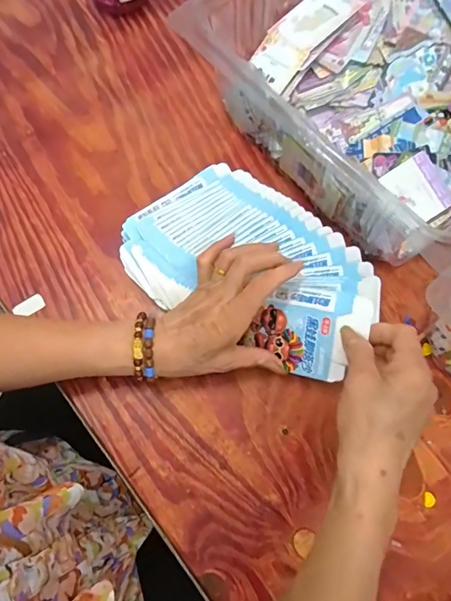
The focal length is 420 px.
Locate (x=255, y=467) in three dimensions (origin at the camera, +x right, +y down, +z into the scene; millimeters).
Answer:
(29, 159, 396)

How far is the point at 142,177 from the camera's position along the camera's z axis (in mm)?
483

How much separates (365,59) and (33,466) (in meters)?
0.498

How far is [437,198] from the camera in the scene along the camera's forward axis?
422 millimetres

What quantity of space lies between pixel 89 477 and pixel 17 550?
182mm

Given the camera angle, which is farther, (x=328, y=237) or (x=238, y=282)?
(x=328, y=237)

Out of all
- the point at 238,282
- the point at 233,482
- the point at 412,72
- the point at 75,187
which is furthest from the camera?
the point at 75,187

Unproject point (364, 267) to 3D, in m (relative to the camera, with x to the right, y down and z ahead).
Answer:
(0.141, -0.033, 0.423)

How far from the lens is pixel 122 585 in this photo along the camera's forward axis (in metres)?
0.384

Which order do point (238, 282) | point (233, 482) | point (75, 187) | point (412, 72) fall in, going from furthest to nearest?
point (75, 187) > point (412, 72) > point (233, 482) > point (238, 282)

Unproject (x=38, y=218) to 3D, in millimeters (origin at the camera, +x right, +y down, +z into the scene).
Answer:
(-212, -93, 471)

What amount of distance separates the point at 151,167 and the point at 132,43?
19.2 centimetres

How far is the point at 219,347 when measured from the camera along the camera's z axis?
35.8 centimetres

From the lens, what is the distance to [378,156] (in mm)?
430

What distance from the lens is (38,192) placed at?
47.9 centimetres

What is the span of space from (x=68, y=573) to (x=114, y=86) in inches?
20.50

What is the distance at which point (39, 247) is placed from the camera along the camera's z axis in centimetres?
46.1

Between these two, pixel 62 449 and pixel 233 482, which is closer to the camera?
pixel 233 482

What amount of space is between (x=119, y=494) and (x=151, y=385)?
12.8cm

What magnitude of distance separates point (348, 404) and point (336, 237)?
0.188m

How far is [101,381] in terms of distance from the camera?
16.34 inches

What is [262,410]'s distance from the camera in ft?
1.346

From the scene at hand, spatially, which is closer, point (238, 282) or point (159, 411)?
point (238, 282)
